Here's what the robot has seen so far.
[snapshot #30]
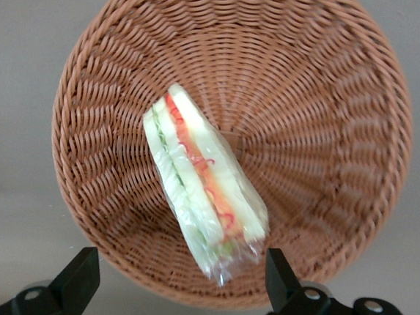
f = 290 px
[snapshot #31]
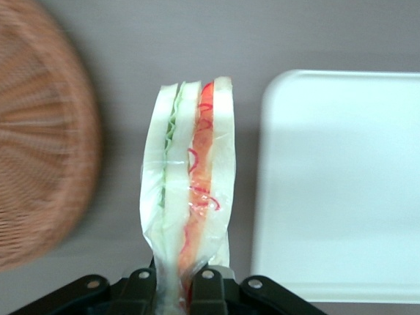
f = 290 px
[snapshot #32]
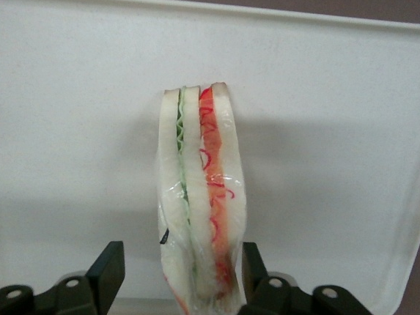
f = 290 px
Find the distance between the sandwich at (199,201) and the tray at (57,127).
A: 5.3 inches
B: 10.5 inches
A

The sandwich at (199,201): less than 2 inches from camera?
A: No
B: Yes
A

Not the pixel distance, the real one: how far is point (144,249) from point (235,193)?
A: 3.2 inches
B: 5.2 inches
B

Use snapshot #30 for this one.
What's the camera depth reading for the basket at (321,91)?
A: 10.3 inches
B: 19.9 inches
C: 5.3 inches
A

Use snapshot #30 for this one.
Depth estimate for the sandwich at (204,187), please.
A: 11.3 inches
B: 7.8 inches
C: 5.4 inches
B

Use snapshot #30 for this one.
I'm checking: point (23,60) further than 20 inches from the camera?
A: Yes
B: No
B

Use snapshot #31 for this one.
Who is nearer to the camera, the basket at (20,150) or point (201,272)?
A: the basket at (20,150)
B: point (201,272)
B

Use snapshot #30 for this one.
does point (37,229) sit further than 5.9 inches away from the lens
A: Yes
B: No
A

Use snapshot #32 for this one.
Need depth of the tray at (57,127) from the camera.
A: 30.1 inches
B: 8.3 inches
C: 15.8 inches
B

